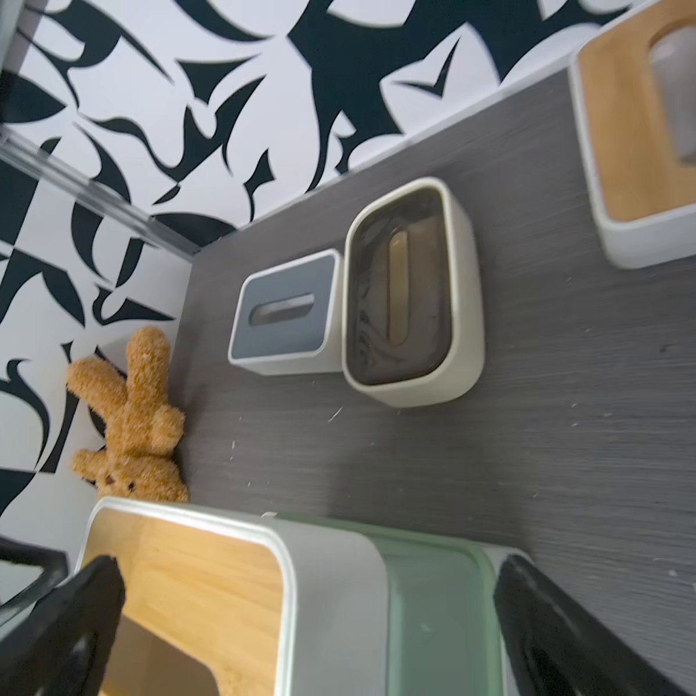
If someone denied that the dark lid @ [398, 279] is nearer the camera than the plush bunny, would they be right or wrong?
Wrong.
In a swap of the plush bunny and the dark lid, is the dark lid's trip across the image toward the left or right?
Left.
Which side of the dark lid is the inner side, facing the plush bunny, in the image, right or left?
Left.
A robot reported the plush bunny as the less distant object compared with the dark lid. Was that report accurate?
No.
